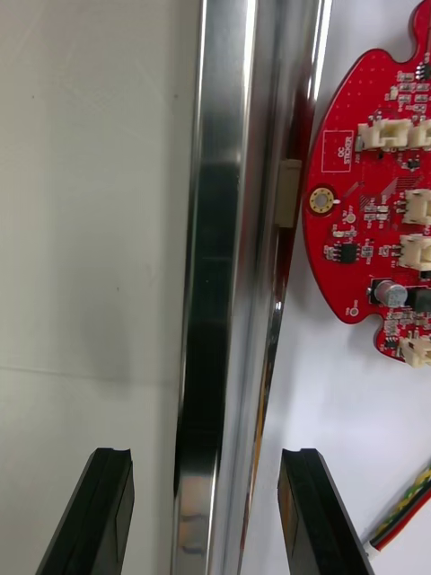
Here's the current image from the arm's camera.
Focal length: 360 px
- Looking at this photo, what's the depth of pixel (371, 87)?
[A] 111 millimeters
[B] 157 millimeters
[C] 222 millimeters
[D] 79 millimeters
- [D]
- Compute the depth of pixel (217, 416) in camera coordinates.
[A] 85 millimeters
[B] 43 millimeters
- [A]
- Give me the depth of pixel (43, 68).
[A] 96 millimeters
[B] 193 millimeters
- [A]
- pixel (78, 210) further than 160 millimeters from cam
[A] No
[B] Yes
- [A]
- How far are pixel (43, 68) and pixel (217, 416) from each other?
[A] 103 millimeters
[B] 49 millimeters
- [A]
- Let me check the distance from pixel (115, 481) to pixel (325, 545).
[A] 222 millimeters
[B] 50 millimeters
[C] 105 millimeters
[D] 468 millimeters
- [B]
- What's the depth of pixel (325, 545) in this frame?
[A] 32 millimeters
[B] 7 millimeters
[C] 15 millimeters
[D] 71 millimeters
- [D]
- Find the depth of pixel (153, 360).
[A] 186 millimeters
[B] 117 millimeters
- [B]
